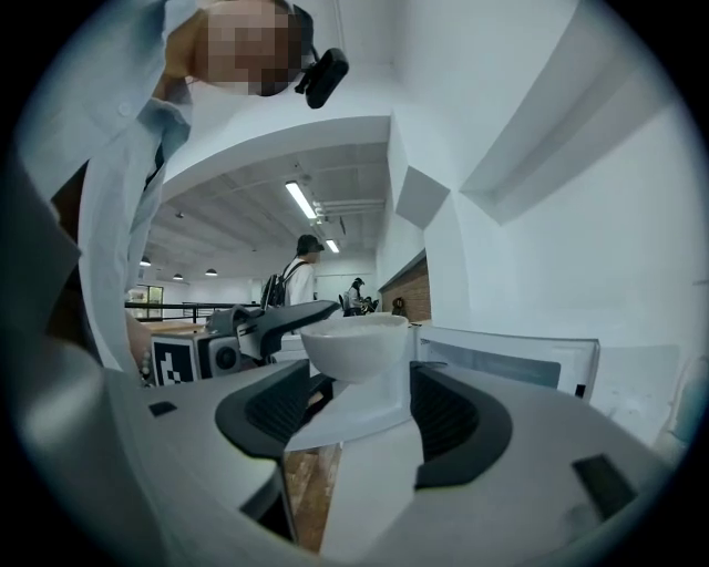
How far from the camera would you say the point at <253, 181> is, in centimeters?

It's about 236 centimeters away.

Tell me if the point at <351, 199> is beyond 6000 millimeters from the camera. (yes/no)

No

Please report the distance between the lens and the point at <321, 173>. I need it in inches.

I'd say 91 inches.

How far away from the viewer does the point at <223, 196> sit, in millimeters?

2529 millimeters, roughly.

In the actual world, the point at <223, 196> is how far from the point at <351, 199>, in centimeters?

Best guess: 251 centimeters.

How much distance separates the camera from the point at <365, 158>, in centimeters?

I'd estimate 206 centimeters.

